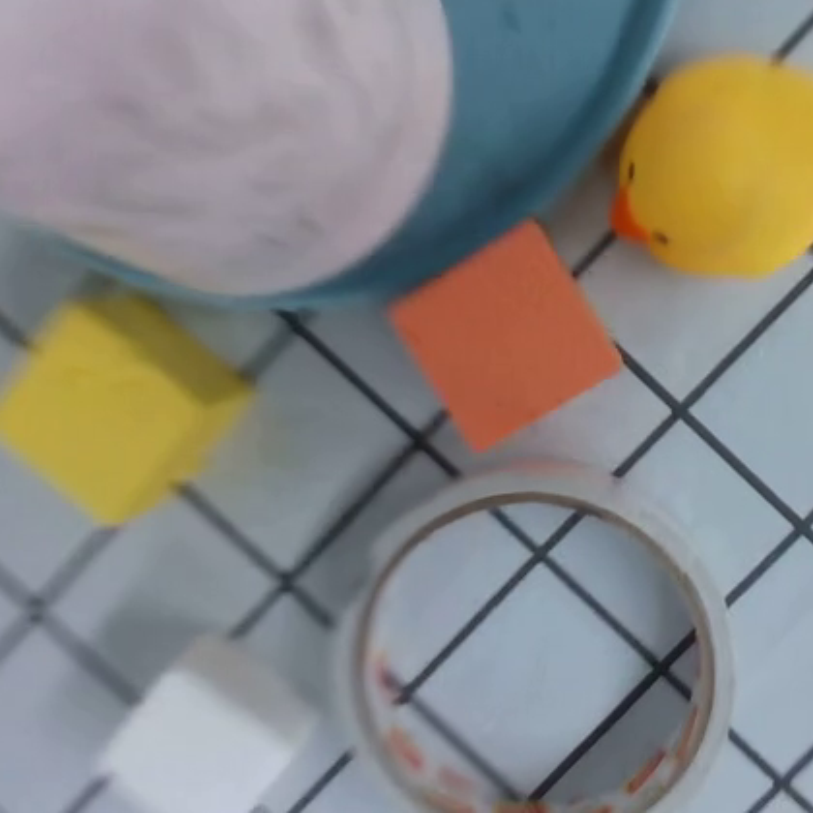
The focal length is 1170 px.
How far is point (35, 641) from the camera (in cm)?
29.8
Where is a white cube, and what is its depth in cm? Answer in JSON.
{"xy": [219, 726], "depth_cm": 27.3}
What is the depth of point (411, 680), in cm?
28.7
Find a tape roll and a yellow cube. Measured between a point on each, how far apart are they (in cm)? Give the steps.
Tape roll: pixel (426, 779), depth ≈ 28.3 cm
Yellow cube: pixel (117, 407), depth ≈ 25.9 cm
Offset across the image ≈ 11.1 cm
Depth offset = 28.3 − 25.9 = 2.4 cm
Straight-line distance = √(offset across the image² + depth offset²) = √(11.1² + 2.4²) = 11.4 cm
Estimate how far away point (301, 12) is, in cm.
16.0
